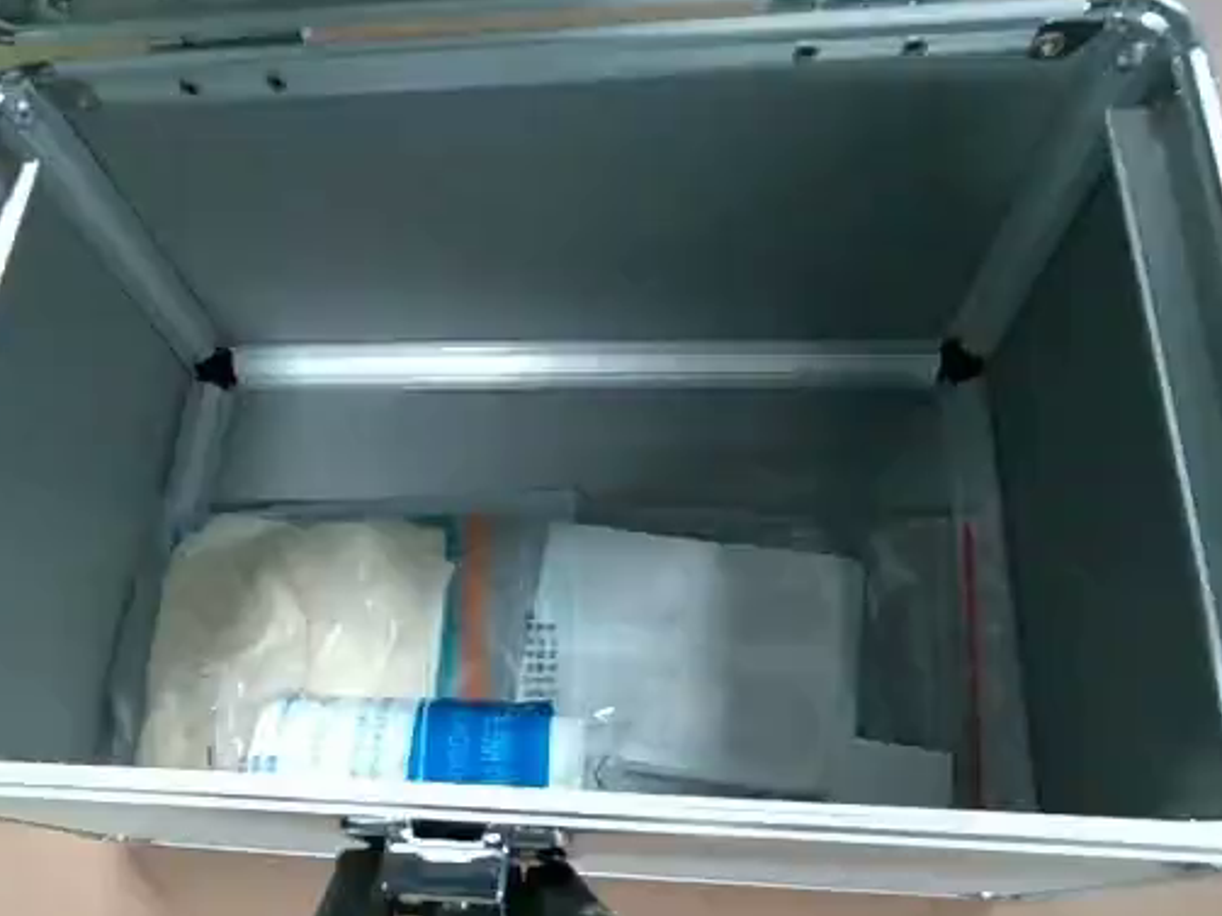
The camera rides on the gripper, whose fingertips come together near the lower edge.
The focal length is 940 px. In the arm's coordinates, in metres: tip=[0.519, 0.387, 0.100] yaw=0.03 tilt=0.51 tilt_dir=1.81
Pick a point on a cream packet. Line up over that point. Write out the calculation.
Cream packet: at (290, 647)
Spot straight below the gripper: (471, 894)
Error right in the picture ≈ -0.065 m
Error up in the picture ≈ 0.069 m
Picture right, in the arm's axes = (cos(yaw), sin(yaw)) = (cos(0.03), sin(0.03)) = (1.000, 0.030)
Picture up, in the arm's axes = (-sin(yaw), cos(yaw)) = (-0.030, 1.000)
Move = error right × picture right + error up × picture up = -0.065 × (1.000, 0.030) + 0.069 × (-0.030, 1.000) = (-0.067, 0.067) m
Goal = tip + move = (0.519, 0.387) + (-0.067, 0.067) = (0.452, 0.454) m
Distance to move = √((-0.067)² + 0.067²) = 0.095 m
Lined up to begin with (within 0.02 m)? 0.095 ≥ 0.02, so no
